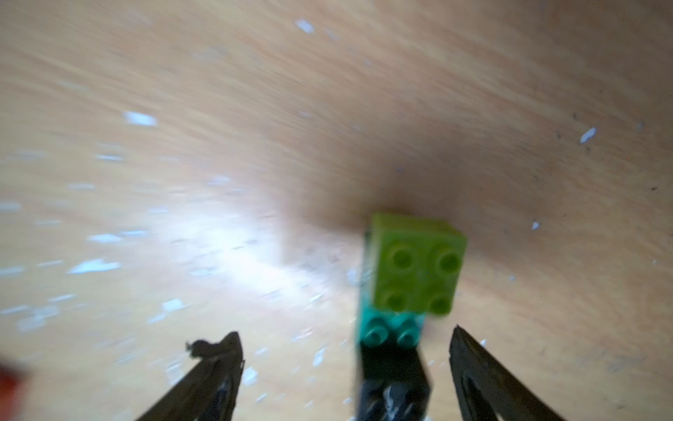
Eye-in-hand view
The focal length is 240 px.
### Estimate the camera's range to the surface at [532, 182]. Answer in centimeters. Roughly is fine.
~12 cm.

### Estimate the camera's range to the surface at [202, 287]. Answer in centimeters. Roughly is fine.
~13 cm.

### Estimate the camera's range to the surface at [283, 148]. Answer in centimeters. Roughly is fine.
~11 cm.

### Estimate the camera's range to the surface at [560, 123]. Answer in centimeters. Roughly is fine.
~11 cm.

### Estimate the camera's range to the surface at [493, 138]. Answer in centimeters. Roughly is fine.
~11 cm.

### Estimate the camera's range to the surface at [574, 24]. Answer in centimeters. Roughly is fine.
~10 cm.

